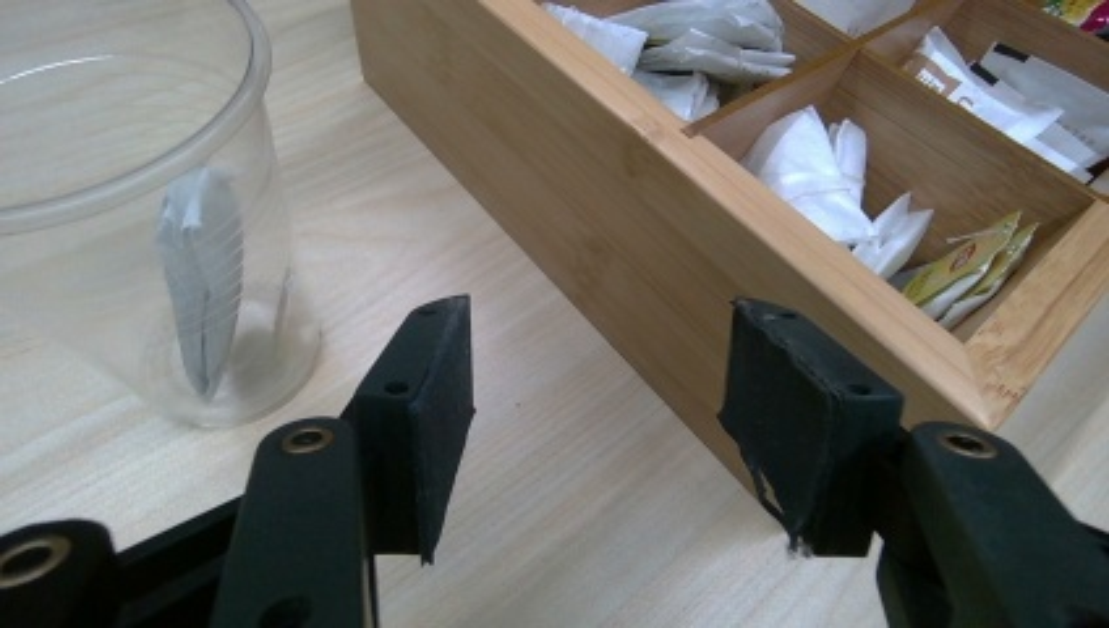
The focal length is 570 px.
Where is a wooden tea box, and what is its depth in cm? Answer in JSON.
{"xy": [613, 187], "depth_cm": 14.1}
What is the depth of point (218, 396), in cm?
13.8
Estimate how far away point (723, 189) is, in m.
0.118
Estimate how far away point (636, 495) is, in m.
0.156
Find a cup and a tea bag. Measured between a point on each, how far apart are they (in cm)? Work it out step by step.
Cup: at (147, 276), depth ~ 9.3 cm
Tea bag: at (197, 228), depth ~ 9.3 cm
Offset in the image plane ~ 1.1 cm
Depth offset = 9.3 - 9.3 = 0.0 cm
Total distance = sqrt(offset in the image plane**2 + depth offset**2) = sqrt(1.1**2 + 0.0**2) = 1.1 cm
